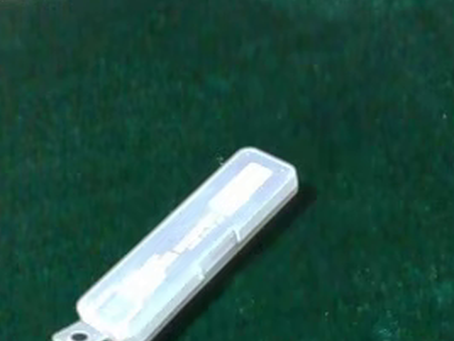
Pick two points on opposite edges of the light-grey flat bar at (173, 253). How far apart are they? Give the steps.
Actual size: about 3.9 cm
Edges: (151, 231), (206, 286)
Size in pixels = sqrt((206 - 151)^2 + (286 - 231)^2) = 78 px
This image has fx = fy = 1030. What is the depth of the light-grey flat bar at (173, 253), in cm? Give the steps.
Depth = focal length * actual size / size in pixels = 1030 * 3.9 / 78 = 51.5 cm
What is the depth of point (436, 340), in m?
0.465
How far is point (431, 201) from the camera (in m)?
0.521
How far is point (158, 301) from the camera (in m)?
0.469
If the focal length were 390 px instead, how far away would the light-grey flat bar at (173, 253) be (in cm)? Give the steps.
Depth = focal length * actual size / size in pixels = 390 * 3.9 / 78 = 19.5 cm
